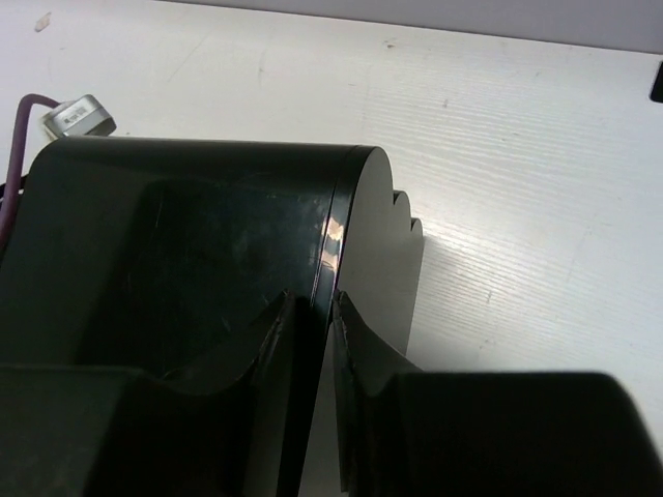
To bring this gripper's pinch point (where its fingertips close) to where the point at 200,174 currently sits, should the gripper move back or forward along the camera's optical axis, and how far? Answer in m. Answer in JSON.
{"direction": "forward", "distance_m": 0.023}

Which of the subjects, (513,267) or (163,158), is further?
(513,267)

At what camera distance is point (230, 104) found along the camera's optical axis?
1.353ft

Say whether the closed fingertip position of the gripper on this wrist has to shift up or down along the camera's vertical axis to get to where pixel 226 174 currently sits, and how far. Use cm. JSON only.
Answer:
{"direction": "up", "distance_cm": 5.0}

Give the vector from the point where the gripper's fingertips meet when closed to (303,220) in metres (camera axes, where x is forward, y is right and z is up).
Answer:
(0.001, -0.004, 0.029)

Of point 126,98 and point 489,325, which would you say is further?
point 126,98

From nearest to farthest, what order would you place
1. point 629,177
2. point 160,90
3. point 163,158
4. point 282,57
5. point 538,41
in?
point 163,158 → point 629,177 → point 538,41 → point 282,57 → point 160,90

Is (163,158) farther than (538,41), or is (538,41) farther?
(538,41)

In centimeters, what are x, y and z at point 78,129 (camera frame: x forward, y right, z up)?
(31.5, -19.9, 9.8)

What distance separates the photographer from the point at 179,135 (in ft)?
1.41

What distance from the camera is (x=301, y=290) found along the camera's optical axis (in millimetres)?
146

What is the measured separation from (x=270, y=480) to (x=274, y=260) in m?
0.08

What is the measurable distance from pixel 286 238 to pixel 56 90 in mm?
531

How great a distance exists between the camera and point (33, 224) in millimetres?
205

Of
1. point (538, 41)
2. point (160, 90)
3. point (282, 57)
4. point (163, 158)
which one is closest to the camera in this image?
point (163, 158)

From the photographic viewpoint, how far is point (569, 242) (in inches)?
11.26

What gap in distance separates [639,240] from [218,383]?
0.31m

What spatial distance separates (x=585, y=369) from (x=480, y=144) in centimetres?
18.0

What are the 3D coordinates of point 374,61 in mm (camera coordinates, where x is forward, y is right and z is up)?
(365, 39, 175)

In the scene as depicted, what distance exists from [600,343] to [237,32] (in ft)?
1.43

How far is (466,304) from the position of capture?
0.990ft

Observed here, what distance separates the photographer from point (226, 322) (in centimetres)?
15.6

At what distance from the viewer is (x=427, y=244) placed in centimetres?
32.0

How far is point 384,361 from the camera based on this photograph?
0.273ft

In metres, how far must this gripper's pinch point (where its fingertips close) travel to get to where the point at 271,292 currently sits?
0.02

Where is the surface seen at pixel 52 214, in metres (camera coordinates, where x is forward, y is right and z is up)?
(0.201, -0.140, 0.020)

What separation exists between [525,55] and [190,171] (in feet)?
0.94
